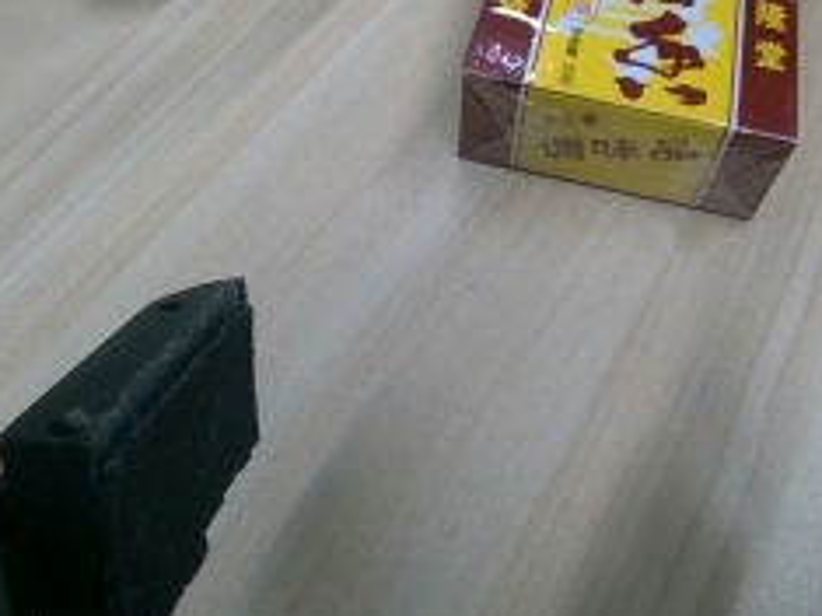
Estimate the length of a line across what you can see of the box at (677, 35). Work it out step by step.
Actual size ≈ 6.0 cm
Opposite edges: (473, 35), (795, 35)
Size in the image = 795 - 473 = 322 px
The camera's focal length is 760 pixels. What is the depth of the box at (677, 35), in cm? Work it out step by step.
Depth = focal length × actual size / size in the image = 760 × 6.0 / 322 = 14.2 cm
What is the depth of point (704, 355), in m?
0.133
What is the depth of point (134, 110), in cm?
15.3
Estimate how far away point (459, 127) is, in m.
0.144
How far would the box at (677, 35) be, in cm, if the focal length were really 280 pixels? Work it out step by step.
Depth = focal length × actual size / size in the image = 280 × 6.0 / 322 = 5.2 cm
